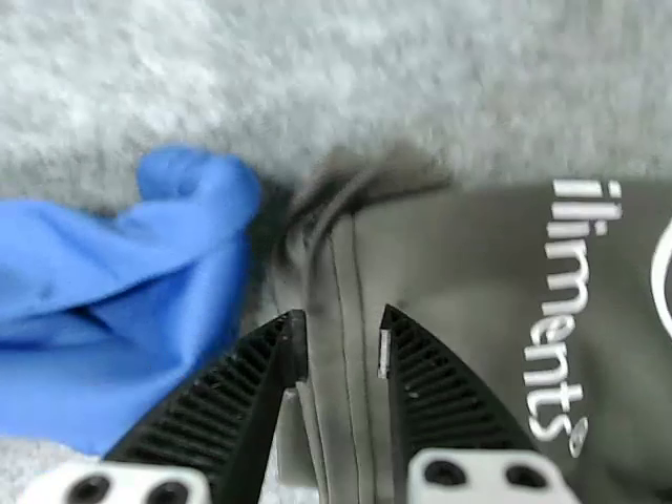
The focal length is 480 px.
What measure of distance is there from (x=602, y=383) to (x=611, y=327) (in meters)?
0.02

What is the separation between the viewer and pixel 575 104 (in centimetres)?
12.5

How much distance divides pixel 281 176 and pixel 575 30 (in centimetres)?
8.3

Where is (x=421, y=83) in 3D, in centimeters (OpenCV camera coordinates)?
(2.5, -4.2, 12.3)

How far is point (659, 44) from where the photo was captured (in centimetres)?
12.0

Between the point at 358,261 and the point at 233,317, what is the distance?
0.125ft

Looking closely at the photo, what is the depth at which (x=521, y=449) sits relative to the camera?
79mm

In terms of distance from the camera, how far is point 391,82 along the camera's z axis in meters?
0.12

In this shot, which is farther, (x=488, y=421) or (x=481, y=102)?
(x=481, y=102)

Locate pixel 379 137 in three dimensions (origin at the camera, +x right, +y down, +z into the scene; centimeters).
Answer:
(1.5, -2.9, 12.8)

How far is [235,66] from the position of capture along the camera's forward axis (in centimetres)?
12.1

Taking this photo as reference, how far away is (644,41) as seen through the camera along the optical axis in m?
0.12

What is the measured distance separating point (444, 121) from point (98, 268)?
94 mm

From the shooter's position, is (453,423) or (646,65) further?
(646,65)

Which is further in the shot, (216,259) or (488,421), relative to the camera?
(216,259)

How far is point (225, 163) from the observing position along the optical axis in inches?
4.15

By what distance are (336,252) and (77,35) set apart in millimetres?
85

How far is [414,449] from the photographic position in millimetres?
81

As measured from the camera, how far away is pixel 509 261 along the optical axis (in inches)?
5.32

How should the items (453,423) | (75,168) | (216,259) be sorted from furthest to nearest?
1. (75,168)
2. (216,259)
3. (453,423)

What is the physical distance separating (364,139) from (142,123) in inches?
2.33

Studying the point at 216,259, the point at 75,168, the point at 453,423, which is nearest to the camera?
the point at 453,423

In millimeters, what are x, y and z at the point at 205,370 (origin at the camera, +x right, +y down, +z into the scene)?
(-25, 26, 102)
